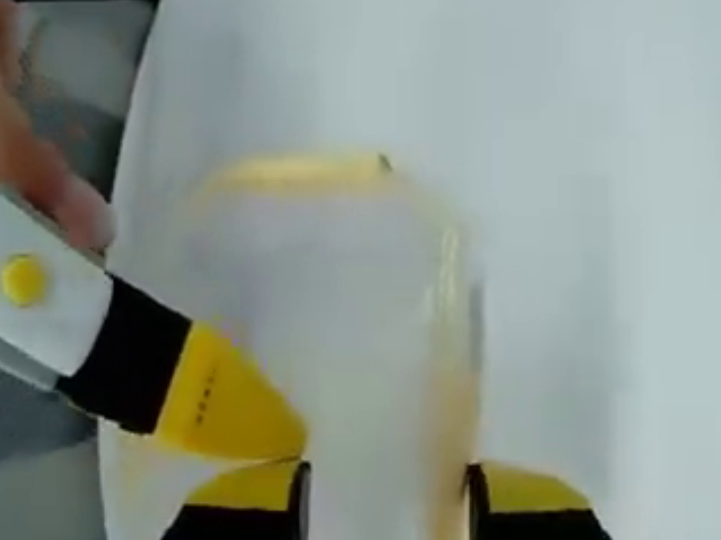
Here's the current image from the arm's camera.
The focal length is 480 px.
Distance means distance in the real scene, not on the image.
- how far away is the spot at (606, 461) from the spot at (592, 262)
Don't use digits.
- eight centimetres
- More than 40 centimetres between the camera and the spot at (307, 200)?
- no
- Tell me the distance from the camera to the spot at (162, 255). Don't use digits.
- twenty-five centimetres
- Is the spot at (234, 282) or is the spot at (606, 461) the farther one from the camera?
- the spot at (234, 282)
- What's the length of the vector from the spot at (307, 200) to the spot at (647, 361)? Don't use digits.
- seventeen centimetres
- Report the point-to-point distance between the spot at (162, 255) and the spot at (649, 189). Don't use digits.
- twenty-five centimetres
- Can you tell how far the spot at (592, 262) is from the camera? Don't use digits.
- eighteen centimetres
